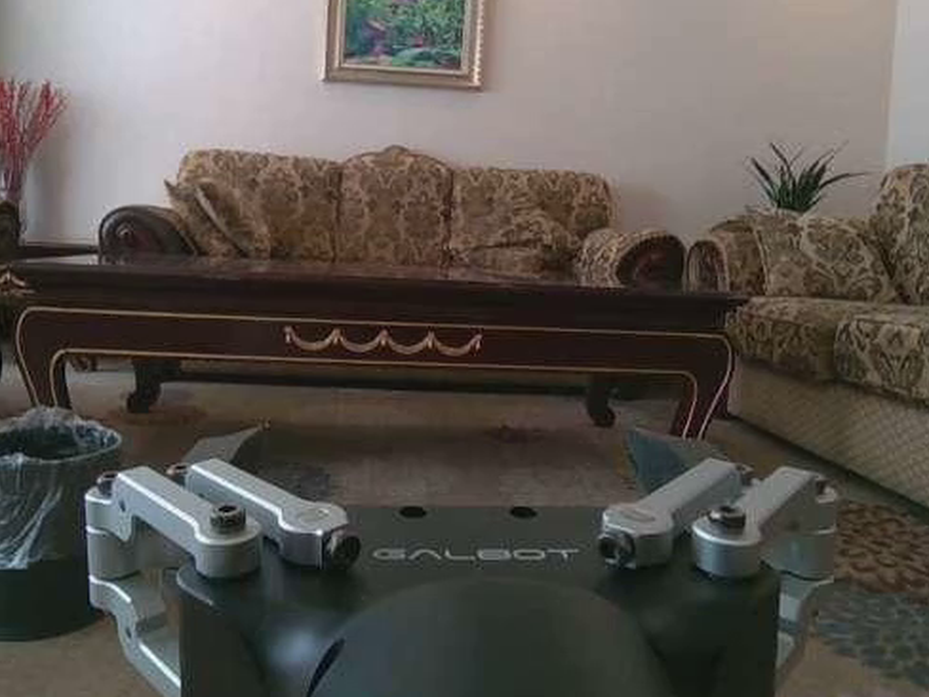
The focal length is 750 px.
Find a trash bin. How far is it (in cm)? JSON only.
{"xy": [35, 463], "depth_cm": 105.9}
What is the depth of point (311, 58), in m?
3.720
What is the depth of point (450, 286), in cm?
170.0
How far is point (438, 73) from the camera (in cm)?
375.5
